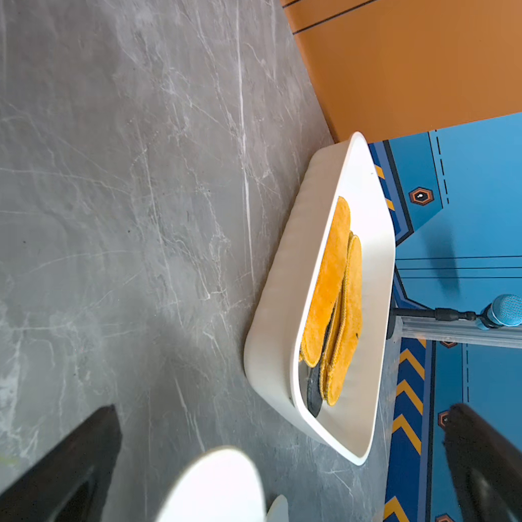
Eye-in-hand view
fingers to the fuzzy orange insole at [331, 289] how far
[inches] Reply in plain English. Answer: approx 12.3 inches
